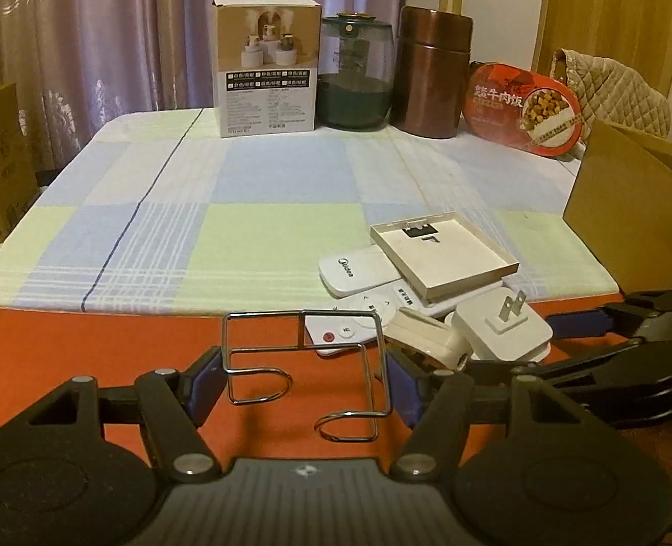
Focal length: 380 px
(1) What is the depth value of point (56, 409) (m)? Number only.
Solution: 0.069
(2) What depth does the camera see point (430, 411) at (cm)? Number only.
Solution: 8.3
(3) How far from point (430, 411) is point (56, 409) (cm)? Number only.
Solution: 8.9
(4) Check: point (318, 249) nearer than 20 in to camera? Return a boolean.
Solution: True
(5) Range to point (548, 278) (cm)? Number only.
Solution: 30.5
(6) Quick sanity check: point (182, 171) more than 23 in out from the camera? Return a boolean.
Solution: False
